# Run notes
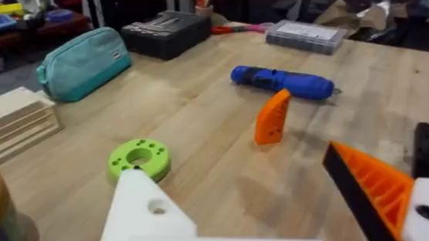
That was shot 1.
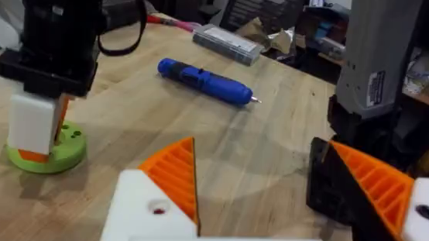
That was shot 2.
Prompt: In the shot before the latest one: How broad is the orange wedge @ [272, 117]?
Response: The true width of the orange wedge @ [272, 117] is 4.1 centimetres.

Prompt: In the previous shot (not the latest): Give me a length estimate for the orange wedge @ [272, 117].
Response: The real-world length of the orange wedge @ [272, 117] comes to approximately 8.5 centimetres.

